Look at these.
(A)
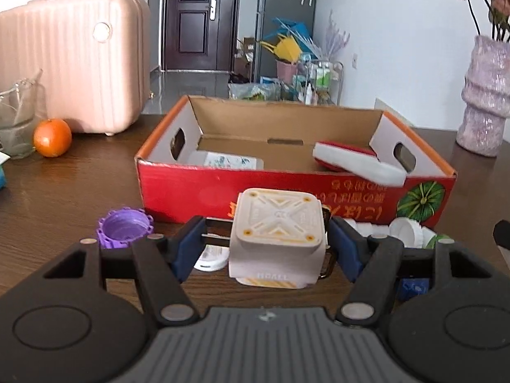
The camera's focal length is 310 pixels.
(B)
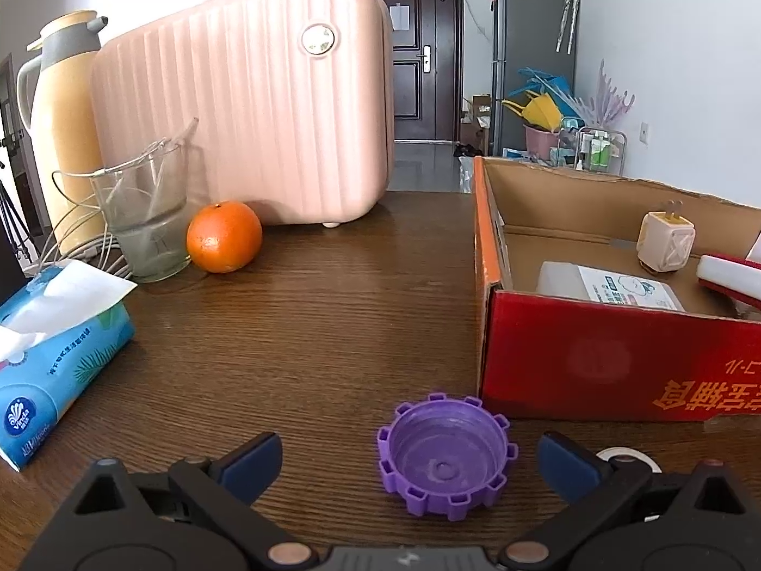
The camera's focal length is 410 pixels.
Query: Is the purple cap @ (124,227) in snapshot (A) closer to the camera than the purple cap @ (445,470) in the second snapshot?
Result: No.
